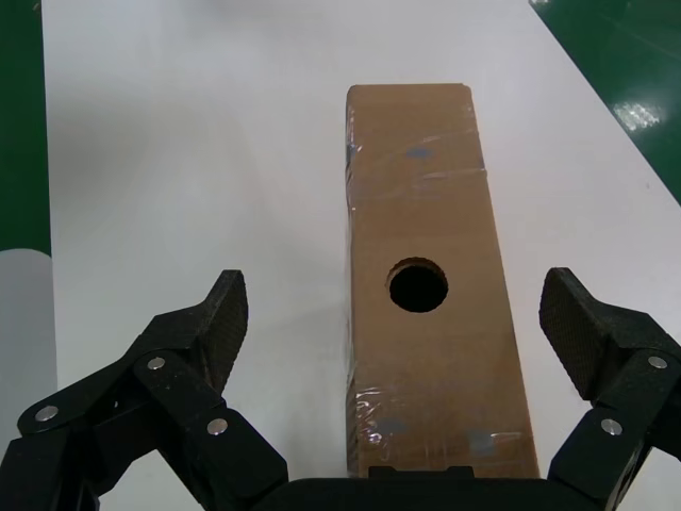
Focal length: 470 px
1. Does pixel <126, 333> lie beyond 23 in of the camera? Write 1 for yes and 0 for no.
0
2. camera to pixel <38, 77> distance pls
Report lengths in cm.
Its depth is about 50.6 cm.
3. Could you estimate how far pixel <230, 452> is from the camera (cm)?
7.6 cm, roughly.
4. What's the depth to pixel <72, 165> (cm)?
Depth: 44.3 cm.
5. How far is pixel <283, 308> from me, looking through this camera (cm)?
Somewhere near 36.9 cm.
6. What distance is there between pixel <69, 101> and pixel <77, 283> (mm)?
Around 205 mm.
